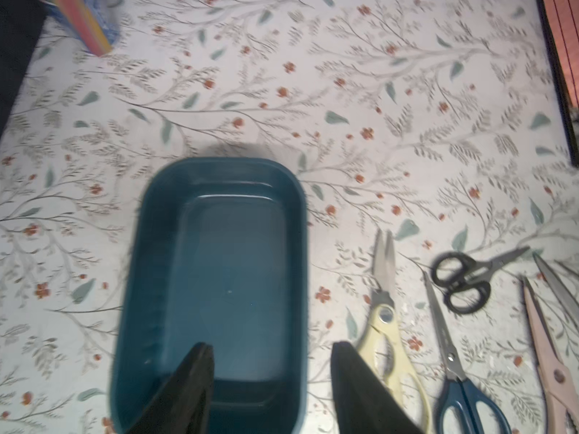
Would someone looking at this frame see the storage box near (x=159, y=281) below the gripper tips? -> no
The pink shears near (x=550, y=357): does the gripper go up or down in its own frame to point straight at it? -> down
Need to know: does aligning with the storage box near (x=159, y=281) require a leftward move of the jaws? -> yes
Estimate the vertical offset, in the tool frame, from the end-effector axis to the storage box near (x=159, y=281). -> 8.8 centimeters down
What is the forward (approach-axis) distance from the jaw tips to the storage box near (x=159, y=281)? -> about 14.1 centimeters
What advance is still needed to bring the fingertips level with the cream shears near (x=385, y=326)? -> about 11.7 centimeters
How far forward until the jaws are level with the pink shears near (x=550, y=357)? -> about 9.5 centimeters
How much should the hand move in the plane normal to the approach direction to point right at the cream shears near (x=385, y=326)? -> 12.3 centimeters right and 12.4 centimeters down
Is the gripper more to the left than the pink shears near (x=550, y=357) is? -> yes
